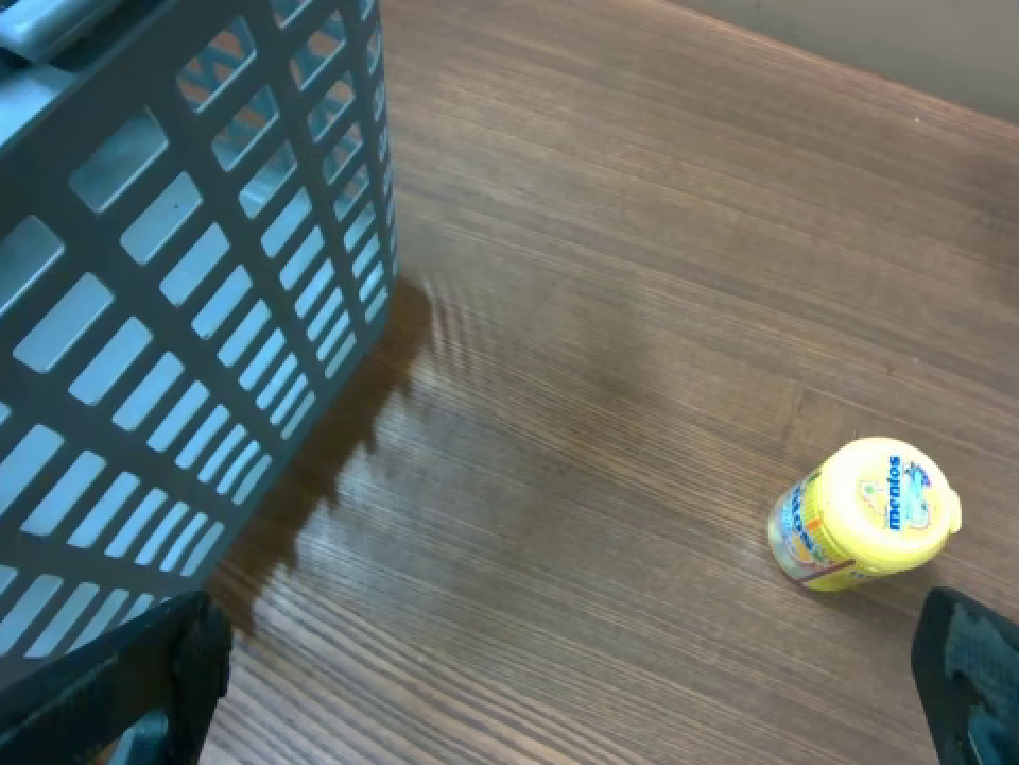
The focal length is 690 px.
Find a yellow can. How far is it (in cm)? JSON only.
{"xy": [865, 519], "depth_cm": 28.5}
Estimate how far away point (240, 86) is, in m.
0.186
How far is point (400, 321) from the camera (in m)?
0.415
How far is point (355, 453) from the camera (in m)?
0.379
